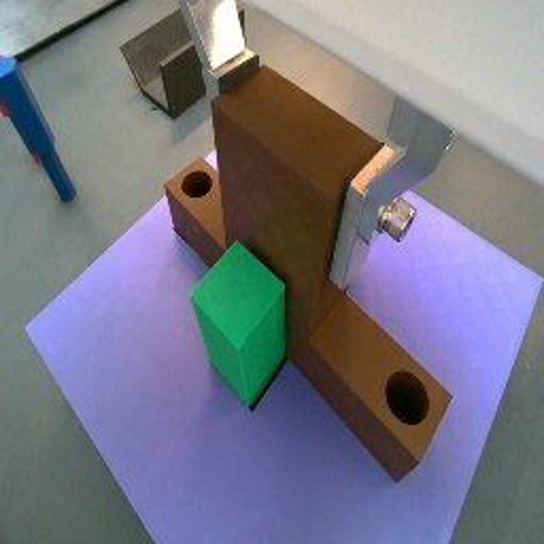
1. Distance of point (x=381, y=22) from the lens?
Around 2.5 inches.
2. Of the two, point (x=457, y=307) and point (x=296, y=266), which is closest to the camera?
Point (x=296, y=266).
3. Looking at this photo, is point (x=103, y=338) or point (x=379, y=100) farther from where the picture was taken?
Point (x=379, y=100).
4. camera to point (x=232, y=285) distance pls
Around 5.7 inches.
5. How far is it from point (x=296, y=266) over to point (x=381, y=22)?
Around 3.5 inches.
6. Report the point-to-point distance between point (x=457, y=307) and point (x=103, y=338).
Around 8.4 inches.
